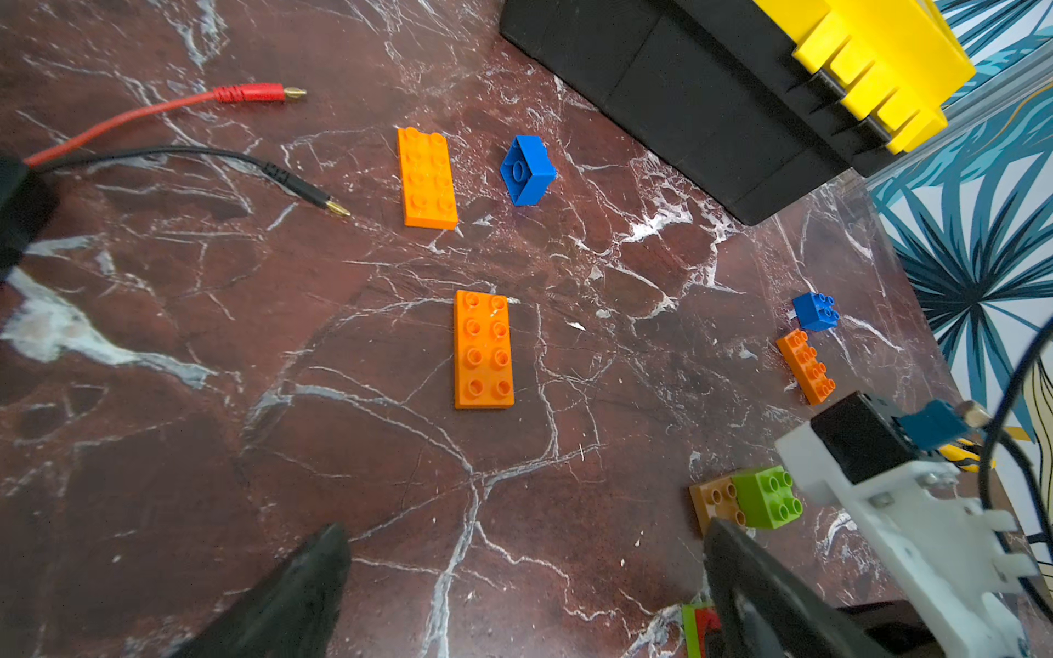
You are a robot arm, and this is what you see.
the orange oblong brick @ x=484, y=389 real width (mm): 32
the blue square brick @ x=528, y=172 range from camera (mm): 255
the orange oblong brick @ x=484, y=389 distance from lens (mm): 199
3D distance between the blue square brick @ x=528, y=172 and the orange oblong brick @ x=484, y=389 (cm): 14.5
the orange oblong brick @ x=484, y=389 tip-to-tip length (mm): 64
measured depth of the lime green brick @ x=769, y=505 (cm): 23.9
